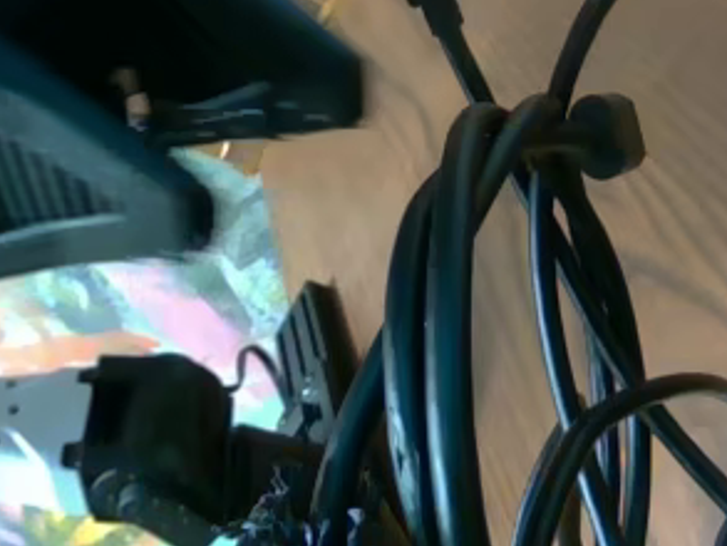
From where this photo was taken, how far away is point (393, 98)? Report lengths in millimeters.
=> 644 mm
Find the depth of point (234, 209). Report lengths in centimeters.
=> 101.1 cm
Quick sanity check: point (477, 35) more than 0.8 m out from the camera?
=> no
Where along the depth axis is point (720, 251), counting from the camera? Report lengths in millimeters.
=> 308 mm
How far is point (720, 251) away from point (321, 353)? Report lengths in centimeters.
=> 30.4 cm
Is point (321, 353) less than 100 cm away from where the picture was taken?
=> yes
